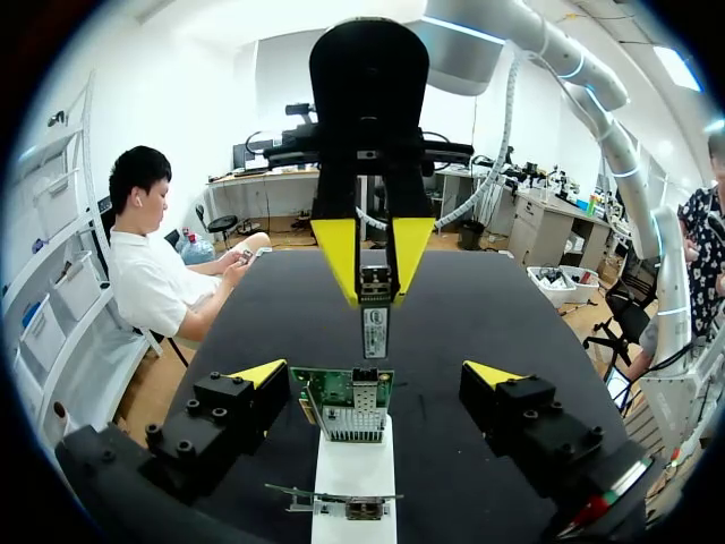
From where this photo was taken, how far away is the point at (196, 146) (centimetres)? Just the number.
172.8

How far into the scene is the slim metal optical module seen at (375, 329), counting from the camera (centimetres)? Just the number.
13.7

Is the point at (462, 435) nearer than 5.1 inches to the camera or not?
No

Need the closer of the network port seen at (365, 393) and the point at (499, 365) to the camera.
network port seen at (365, 393)

